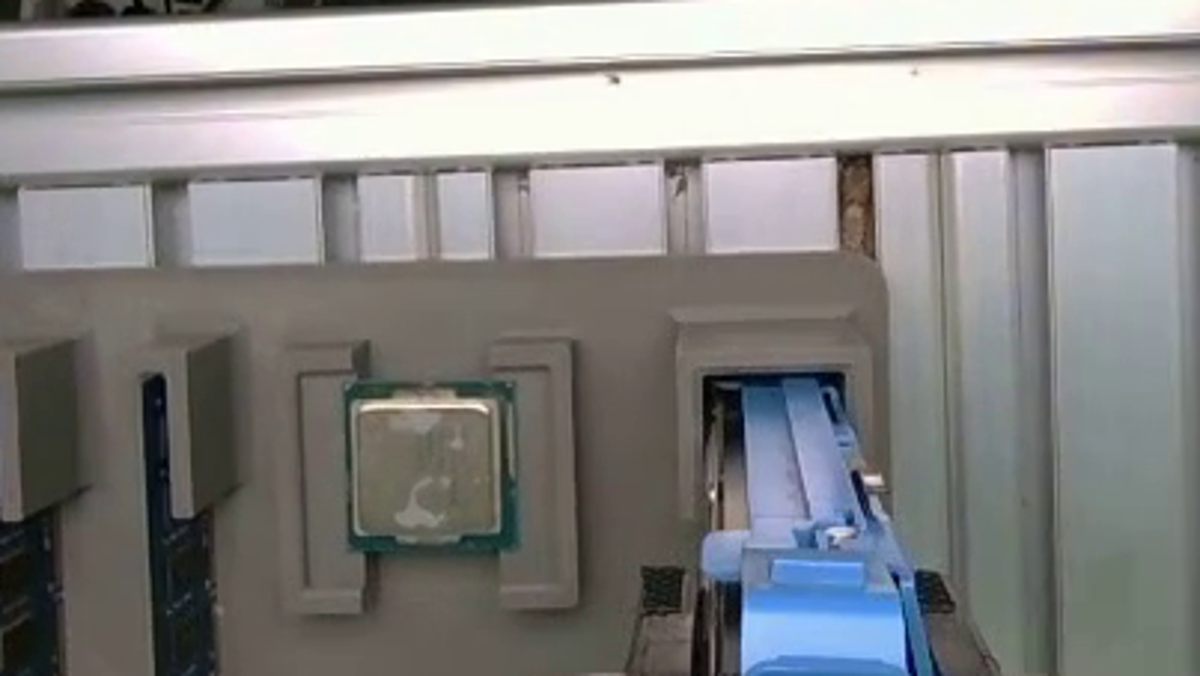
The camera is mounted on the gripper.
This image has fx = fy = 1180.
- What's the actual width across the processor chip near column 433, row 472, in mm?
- Approximately 36 millimetres.
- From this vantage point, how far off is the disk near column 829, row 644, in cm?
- 11.7 centimetres.
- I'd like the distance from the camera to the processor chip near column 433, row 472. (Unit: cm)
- Its depth is about 25.4 centimetres.
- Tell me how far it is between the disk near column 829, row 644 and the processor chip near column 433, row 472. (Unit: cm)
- Somewhere around 15.7 centimetres.
